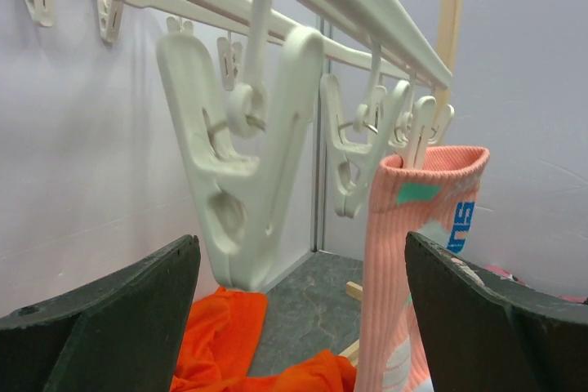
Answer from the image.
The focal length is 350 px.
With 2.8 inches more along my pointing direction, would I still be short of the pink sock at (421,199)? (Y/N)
N
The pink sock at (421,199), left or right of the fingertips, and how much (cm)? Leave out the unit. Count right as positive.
+6.4
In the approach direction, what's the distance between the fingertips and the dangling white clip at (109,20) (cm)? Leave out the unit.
30.3
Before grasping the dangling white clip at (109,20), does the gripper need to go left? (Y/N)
Y
